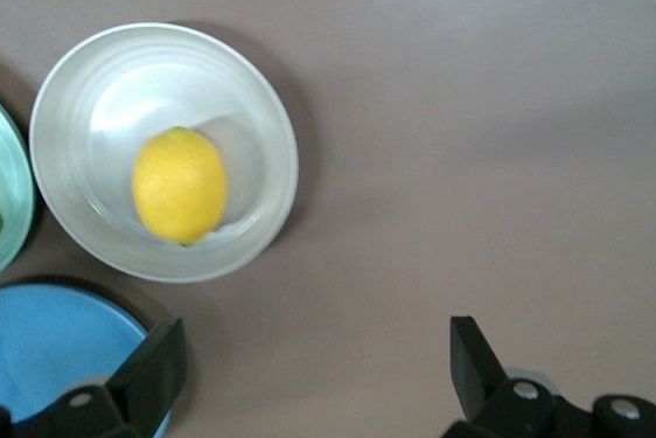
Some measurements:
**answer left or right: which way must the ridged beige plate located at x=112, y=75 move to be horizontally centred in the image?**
right

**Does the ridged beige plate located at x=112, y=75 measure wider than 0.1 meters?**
yes

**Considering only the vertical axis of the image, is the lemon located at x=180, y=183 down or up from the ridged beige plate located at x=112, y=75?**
down

